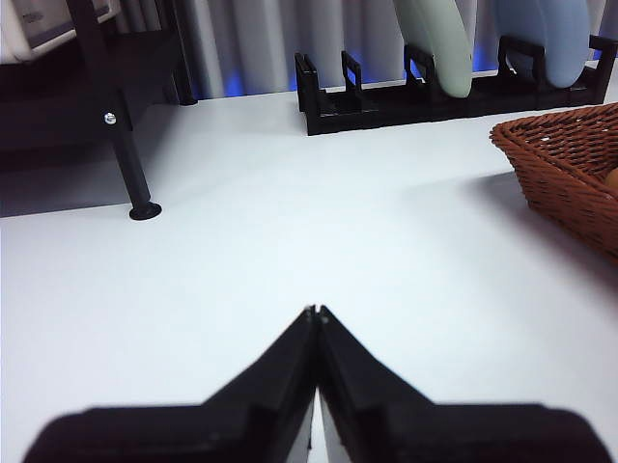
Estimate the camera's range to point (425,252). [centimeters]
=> About 33.8 cm.
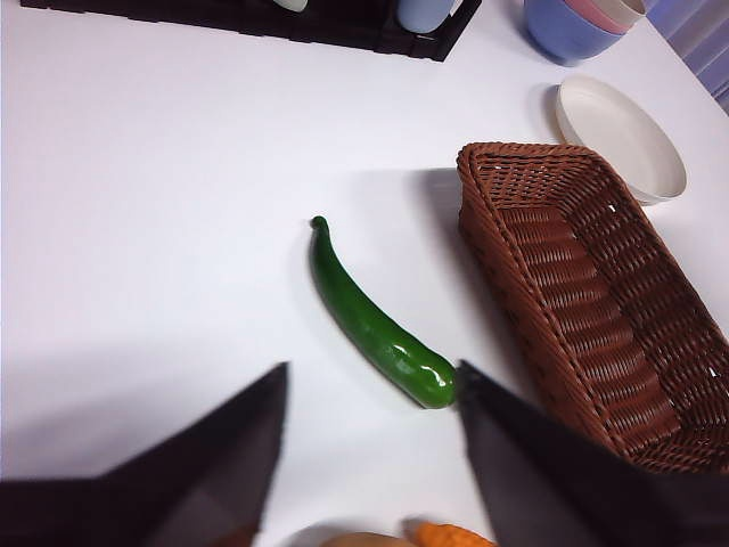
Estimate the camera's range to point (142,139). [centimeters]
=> About 36.8 cm.
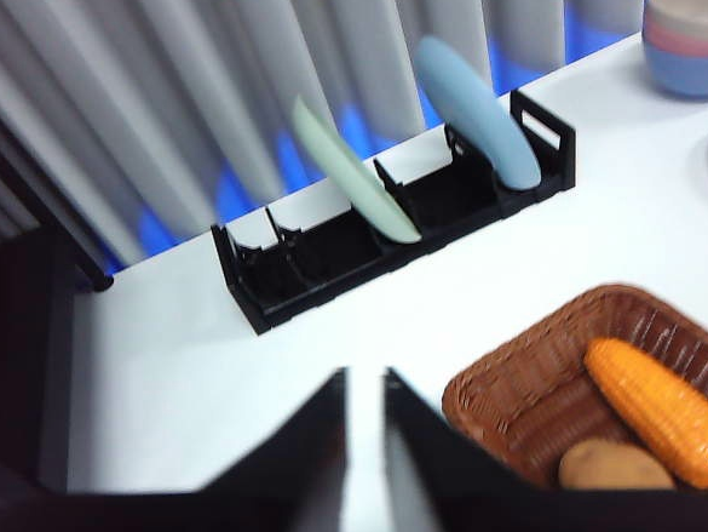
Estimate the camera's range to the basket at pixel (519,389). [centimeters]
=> About 44.8 cm.
